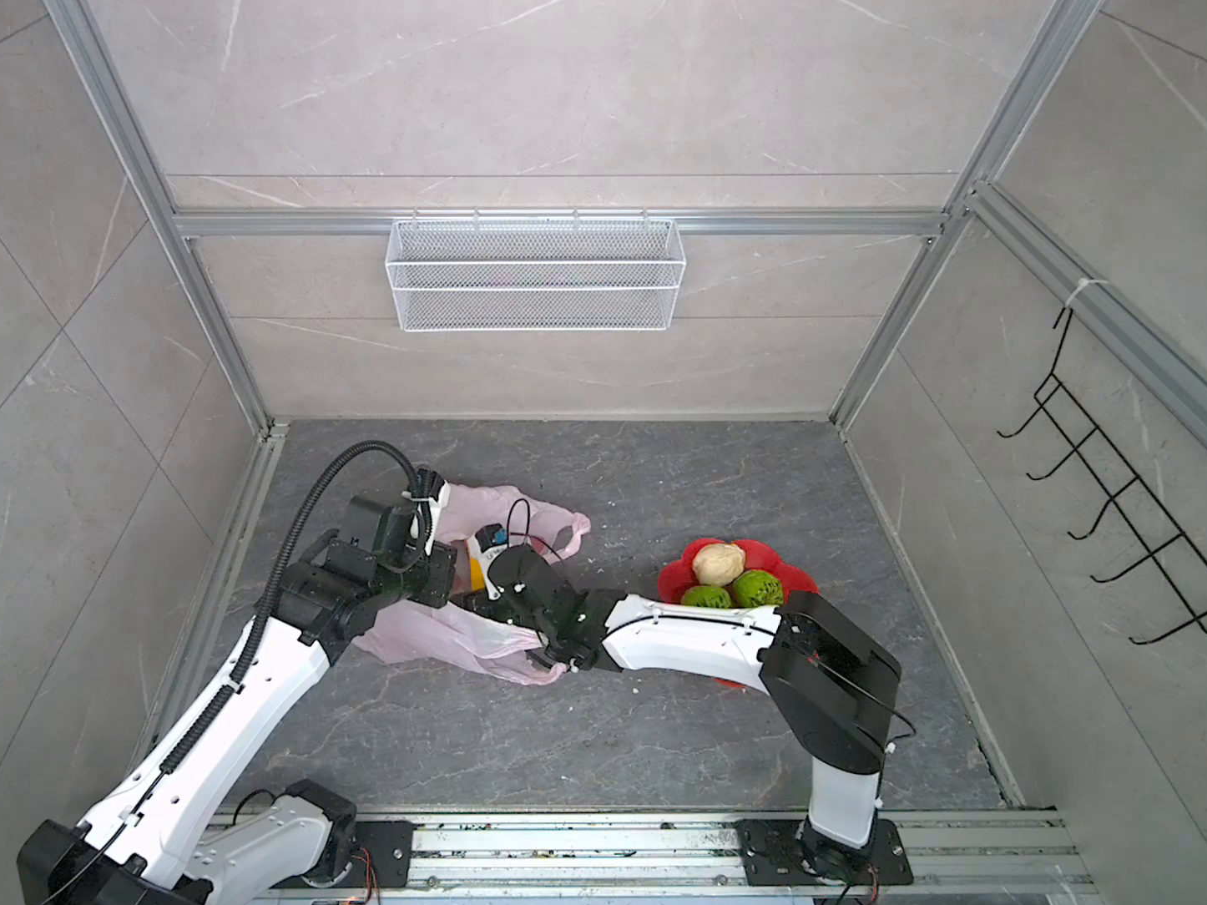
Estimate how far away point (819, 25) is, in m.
0.754
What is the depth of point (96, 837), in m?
0.390
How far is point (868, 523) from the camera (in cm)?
108.0
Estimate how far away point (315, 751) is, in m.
0.834
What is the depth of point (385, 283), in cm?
88.5
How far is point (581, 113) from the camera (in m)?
0.824
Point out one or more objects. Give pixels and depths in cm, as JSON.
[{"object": "white wire mesh basket", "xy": [434, 285], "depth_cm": 95.5}, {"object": "aluminium mounting rail", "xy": [457, 856], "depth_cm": 76.2}]
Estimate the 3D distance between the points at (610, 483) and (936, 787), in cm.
64.4
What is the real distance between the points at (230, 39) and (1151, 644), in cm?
126.8
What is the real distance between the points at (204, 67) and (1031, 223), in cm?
110.3
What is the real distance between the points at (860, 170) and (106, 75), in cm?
103.8
